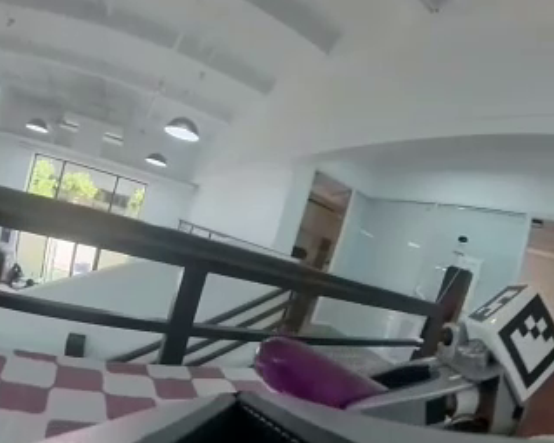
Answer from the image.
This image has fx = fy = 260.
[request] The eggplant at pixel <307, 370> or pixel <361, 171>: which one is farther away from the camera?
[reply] Pixel <361, 171>
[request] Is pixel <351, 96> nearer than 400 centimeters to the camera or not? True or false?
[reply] True
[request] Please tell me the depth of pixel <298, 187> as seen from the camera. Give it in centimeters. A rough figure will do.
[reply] 395 centimeters
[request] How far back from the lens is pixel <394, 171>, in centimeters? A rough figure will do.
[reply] 374 centimeters
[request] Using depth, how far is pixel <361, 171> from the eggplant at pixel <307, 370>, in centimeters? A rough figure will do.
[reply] 420 centimeters
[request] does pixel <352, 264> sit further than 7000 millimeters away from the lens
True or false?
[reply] False
